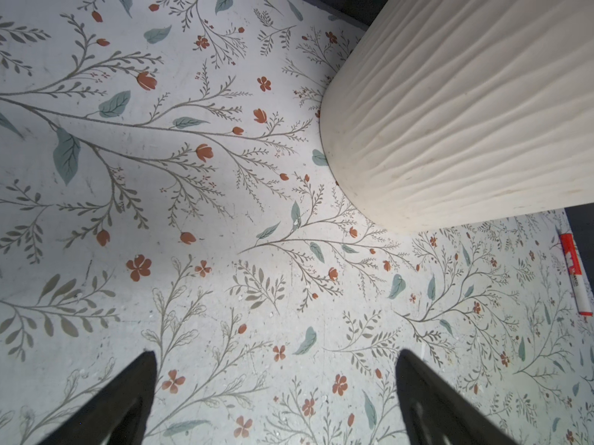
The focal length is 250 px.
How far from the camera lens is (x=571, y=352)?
460mm

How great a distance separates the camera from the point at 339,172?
10.95 inches

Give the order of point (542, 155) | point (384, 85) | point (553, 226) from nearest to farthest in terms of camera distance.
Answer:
point (542, 155) → point (384, 85) → point (553, 226)

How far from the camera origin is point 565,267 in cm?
53.2

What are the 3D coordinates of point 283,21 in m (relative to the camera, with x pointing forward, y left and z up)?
(0.308, 0.018, 0.232)

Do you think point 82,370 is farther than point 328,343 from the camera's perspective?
No

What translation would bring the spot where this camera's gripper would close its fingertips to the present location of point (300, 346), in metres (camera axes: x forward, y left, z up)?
(0.129, -0.011, -0.052)

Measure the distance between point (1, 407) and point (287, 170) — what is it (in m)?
0.252

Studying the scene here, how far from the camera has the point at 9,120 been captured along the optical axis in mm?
154

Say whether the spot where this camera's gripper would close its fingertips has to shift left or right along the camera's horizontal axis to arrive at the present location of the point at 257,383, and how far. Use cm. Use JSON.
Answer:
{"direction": "left", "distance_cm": 2.3}

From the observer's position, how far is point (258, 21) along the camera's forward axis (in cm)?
28.8

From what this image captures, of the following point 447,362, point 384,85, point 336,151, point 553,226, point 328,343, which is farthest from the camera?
point 553,226

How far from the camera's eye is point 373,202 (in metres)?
0.270

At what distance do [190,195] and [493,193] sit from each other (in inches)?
9.25

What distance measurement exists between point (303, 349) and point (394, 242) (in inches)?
6.52

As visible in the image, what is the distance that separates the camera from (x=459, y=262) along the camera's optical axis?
368 mm

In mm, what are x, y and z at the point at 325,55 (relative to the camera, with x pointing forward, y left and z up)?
(332, -36, 204)

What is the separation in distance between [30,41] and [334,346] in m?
0.339

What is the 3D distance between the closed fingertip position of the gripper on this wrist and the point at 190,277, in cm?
12.2

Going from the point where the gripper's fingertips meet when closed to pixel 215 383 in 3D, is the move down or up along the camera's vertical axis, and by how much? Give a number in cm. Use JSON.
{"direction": "down", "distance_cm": 6.1}

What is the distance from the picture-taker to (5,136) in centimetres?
15.1

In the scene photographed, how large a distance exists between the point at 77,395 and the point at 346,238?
246 mm

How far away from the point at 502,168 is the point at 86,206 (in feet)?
0.941

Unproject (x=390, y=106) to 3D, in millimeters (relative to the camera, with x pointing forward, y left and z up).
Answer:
(209, -74, 87)

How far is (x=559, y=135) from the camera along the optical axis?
151 mm

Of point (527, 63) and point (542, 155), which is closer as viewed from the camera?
point (527, 63)

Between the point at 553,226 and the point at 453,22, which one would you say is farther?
the point at 553,226
